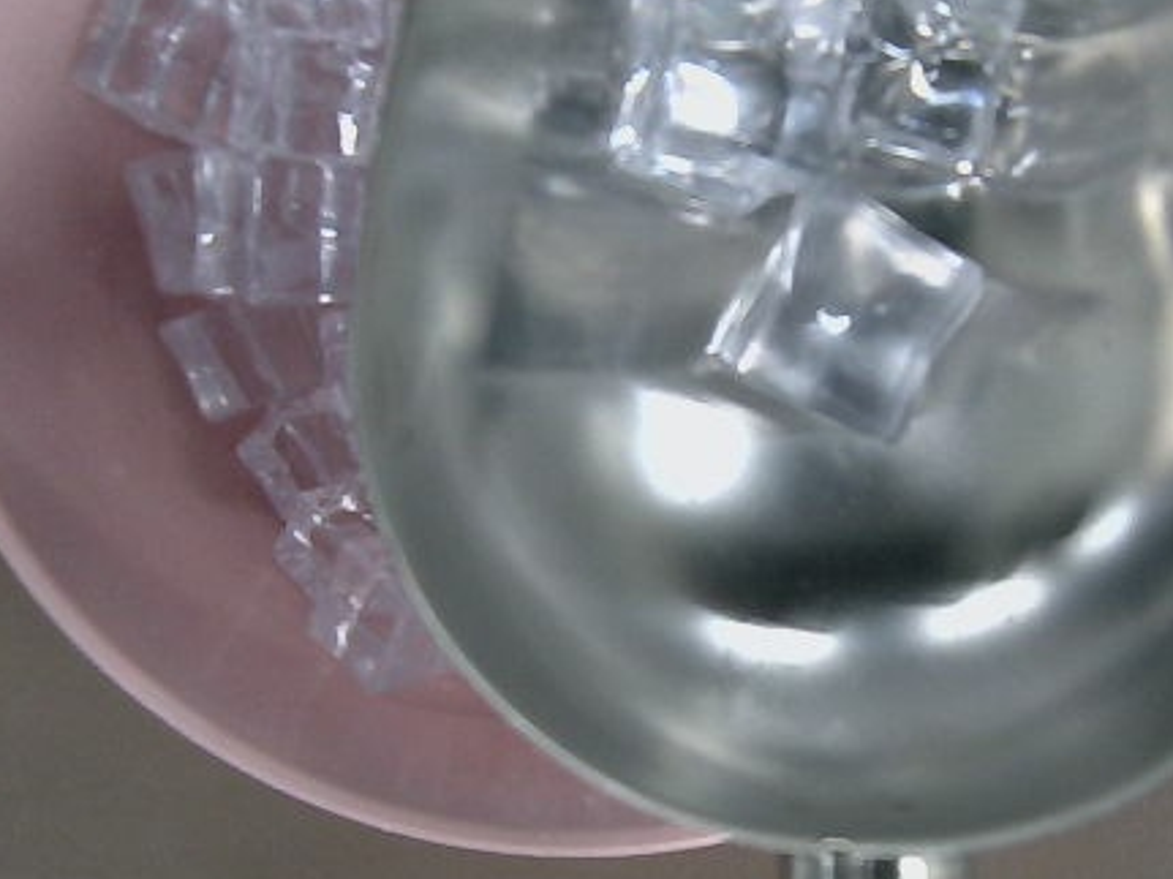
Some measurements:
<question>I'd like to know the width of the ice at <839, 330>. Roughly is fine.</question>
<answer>20 mm</answer>
